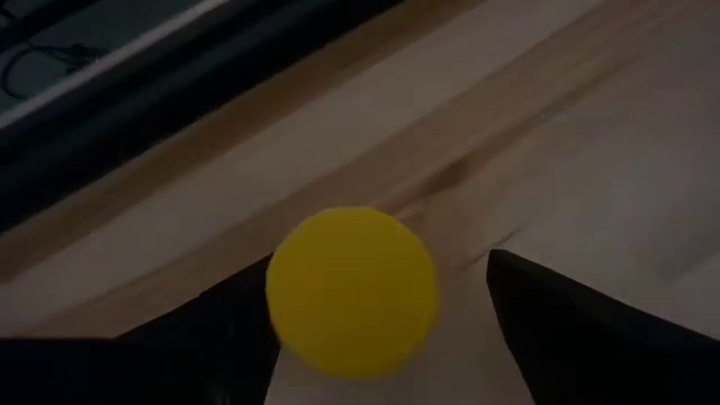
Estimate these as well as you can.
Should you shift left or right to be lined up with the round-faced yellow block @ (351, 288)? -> Left.
